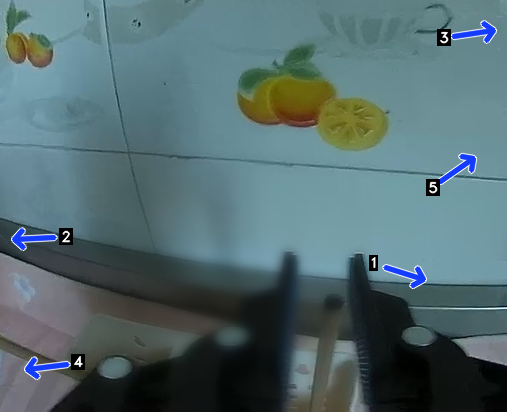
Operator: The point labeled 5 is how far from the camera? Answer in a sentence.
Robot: The estimated depth of the point labeled 5 from the camera is 0.226 m.
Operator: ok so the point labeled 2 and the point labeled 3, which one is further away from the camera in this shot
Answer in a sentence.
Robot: Of the point labeled 2 and the point labeled 3, the more remote from the camera is the point labeled 2.
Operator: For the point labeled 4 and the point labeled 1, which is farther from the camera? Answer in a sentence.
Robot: Of the two, the point labeled 4 and the point labeled 1, the farther is the point labeled 4.
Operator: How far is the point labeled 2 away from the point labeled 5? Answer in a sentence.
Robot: The distance from the point labeled 2 to the point labeled 5 is 0.488 m.
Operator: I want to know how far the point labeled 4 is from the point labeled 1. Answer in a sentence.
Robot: The distance of the point labeled 4 from the point labeled 1 is about 0.449 m.
